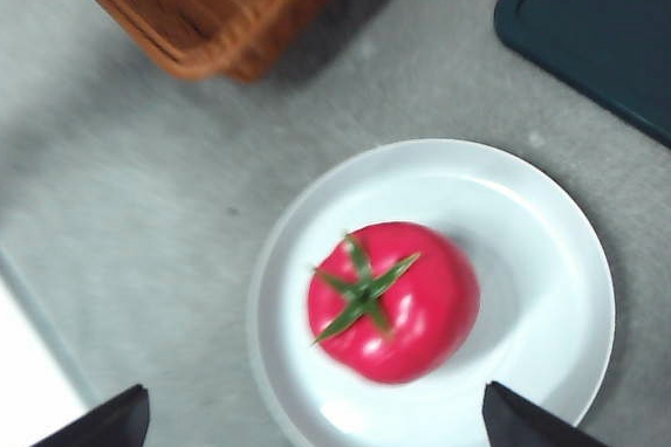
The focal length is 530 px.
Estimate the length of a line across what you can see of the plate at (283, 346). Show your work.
True size ≈ 18.8 cm
Edges: (281, 428), (575, 205)
Size in the image = √((575 - 281)² + (428 - 205)²) = 369 px
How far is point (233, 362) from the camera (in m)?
0.321
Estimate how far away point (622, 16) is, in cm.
28.4
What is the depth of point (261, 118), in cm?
35.6
